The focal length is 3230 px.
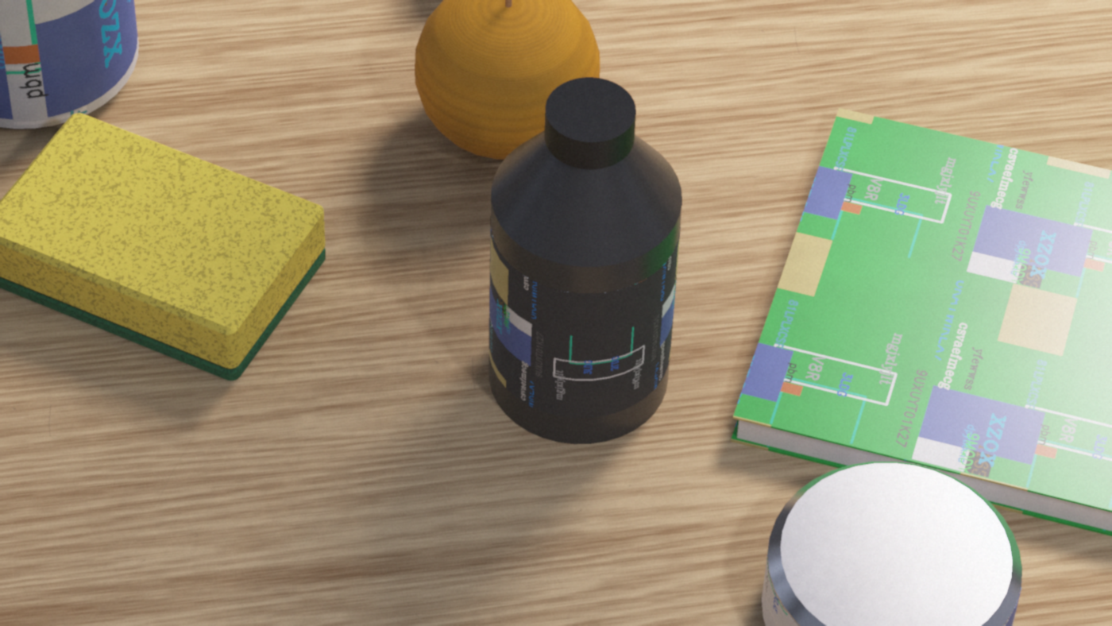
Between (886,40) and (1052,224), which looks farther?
(886,40)

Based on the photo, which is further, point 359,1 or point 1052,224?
point 359,1

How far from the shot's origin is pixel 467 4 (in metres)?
1.201

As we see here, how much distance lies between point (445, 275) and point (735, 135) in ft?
0.437

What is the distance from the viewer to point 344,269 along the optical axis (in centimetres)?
119.7

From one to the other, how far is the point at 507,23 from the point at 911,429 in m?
0.213

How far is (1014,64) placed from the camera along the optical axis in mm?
1276

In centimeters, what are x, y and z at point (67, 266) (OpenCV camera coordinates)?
(-17.5, -1.7, 115.8)

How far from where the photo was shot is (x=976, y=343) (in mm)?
1163

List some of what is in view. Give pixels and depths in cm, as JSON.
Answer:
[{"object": "sponge", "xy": [157, 245], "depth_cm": 116.4}]

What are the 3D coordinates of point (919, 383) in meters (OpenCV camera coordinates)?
(0.129, 0.025, 1.150)

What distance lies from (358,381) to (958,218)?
232 mm

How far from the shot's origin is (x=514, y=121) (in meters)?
1.195

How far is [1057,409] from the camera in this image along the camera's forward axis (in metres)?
1.143

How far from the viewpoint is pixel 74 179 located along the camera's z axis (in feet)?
3.886

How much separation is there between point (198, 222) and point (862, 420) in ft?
0.821

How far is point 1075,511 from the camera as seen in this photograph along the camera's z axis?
44.21 inches
